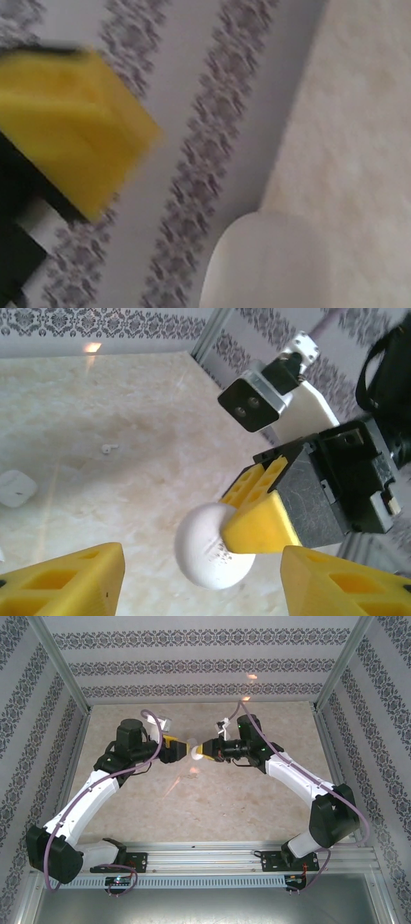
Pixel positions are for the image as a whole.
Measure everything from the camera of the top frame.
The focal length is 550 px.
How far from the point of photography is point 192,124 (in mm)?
727

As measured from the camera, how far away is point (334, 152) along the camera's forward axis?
57.0 cm

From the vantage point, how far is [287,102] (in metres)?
0.749

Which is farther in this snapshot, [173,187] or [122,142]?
[173,187]

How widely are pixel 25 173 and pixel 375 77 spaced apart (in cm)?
42.1

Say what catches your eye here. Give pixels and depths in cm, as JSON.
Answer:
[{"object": "round case", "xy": [262, 287], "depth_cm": 8.0}]

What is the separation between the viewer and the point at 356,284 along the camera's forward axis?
0.493m

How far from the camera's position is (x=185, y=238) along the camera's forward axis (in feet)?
2.565

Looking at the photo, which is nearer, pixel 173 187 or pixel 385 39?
pixel 385 39

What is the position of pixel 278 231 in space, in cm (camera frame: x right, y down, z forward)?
(1.2, 1.2, 8.8)

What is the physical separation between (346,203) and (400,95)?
0.391 ft

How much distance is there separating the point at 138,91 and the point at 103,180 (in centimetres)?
54.8

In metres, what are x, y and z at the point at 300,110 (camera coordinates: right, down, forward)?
(0.115, -0.052, 0.656)

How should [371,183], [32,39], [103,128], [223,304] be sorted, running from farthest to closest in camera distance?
[32,39] → [371,183] → [103,128] → [223,304]

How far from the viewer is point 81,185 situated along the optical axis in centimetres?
15.9

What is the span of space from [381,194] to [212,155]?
30.8cm

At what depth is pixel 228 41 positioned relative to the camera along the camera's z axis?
70.0 centimetres

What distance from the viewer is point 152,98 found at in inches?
27.61
